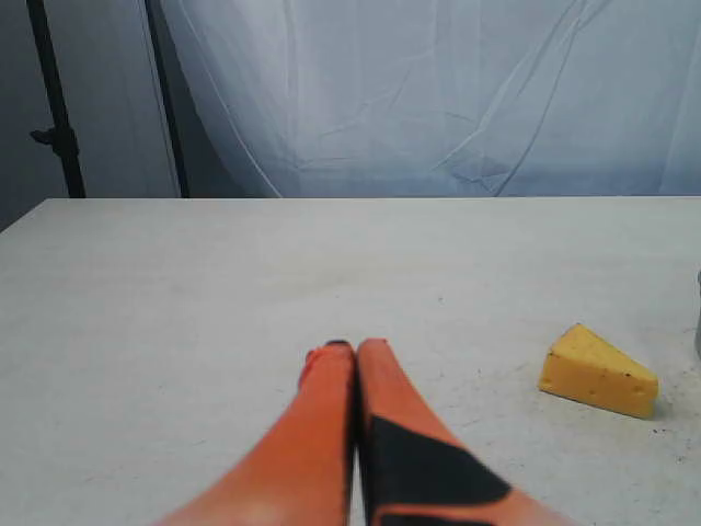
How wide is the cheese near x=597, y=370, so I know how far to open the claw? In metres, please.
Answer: 0.043
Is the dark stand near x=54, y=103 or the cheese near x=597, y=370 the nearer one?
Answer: cheese
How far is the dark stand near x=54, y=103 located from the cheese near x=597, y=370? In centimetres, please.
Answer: 70.1
